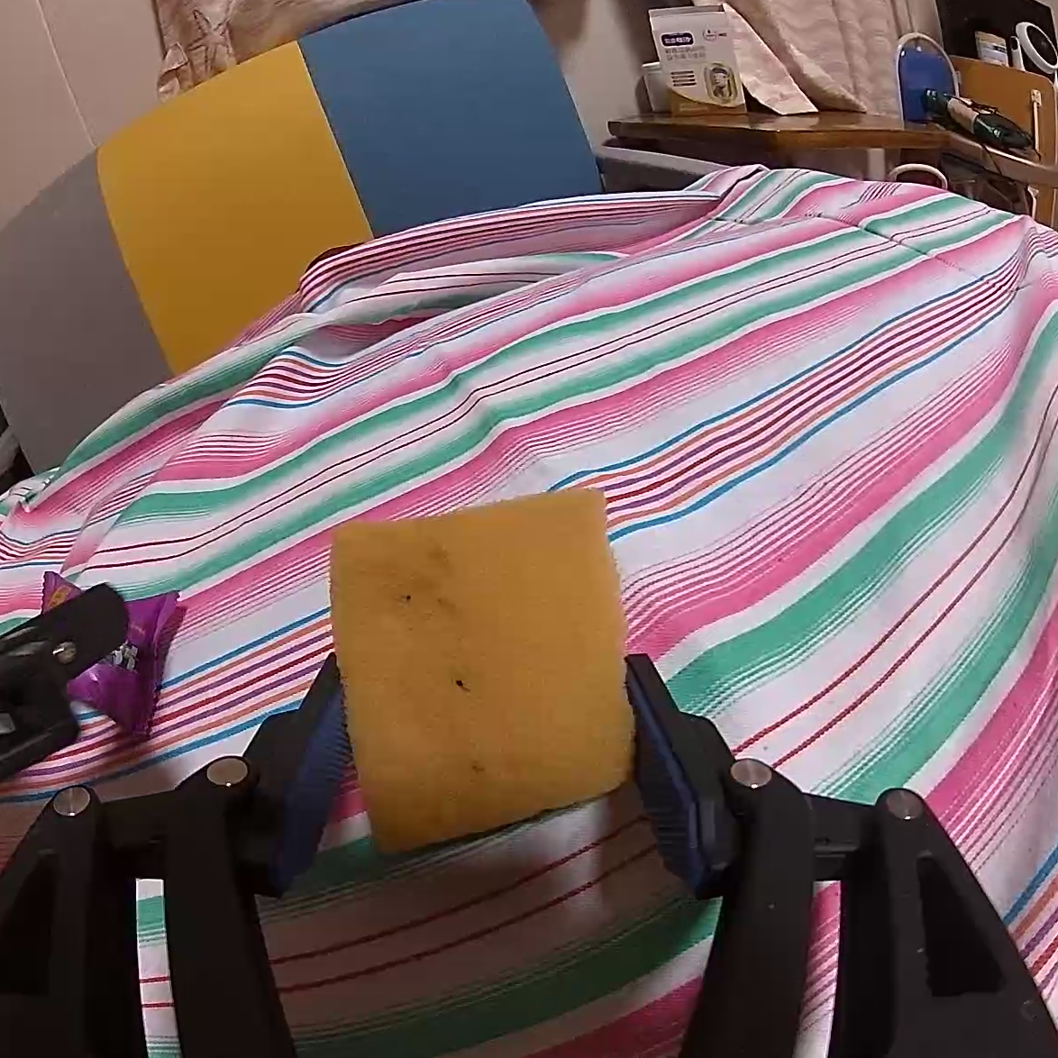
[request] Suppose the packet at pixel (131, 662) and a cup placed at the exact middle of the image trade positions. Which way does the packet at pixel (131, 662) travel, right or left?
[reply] right
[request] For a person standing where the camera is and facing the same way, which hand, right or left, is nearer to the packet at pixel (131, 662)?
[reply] left
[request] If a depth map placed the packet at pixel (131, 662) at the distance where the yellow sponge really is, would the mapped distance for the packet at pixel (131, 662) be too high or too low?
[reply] too low
